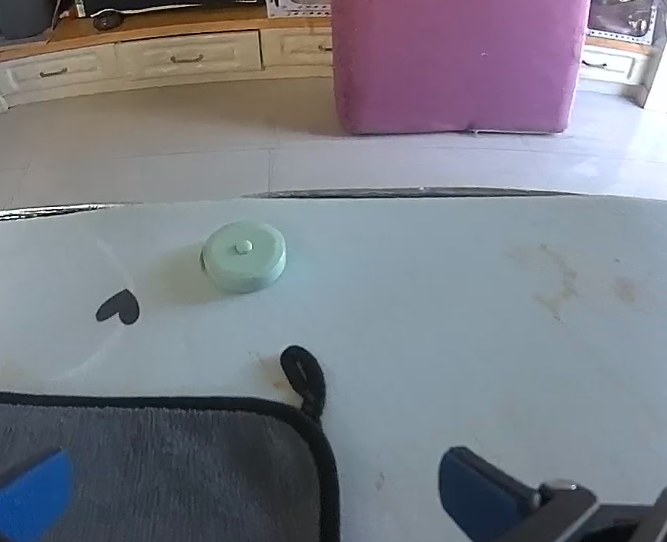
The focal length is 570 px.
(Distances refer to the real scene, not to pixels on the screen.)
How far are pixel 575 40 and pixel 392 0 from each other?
585mm

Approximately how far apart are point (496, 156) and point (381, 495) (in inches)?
60.75

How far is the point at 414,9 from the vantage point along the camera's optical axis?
1411mm

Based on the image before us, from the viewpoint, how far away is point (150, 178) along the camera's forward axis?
153.5 centimetres

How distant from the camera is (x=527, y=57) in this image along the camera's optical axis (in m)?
1.54

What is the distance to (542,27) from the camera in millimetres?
1479

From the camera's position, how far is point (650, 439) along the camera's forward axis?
0.902ft

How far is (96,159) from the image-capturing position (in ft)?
5.23

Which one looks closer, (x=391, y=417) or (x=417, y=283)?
(x=391, y=417)

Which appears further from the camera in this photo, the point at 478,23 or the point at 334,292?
the point at 478,23

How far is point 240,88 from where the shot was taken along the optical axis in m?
1.84

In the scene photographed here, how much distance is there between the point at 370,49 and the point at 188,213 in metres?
1.25

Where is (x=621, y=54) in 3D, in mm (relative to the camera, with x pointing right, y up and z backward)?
(1084, 805, -1805)

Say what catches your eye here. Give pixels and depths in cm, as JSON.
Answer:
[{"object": "small round green container", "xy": [243, 258], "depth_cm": 33.7}, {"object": "pink cushion", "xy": [457, 11], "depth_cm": 142.6}]

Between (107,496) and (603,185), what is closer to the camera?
(107,496)

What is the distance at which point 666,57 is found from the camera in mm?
1763

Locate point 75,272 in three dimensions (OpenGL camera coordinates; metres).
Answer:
(-0.166, 0.001, -0.341)

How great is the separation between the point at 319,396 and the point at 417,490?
70 mm
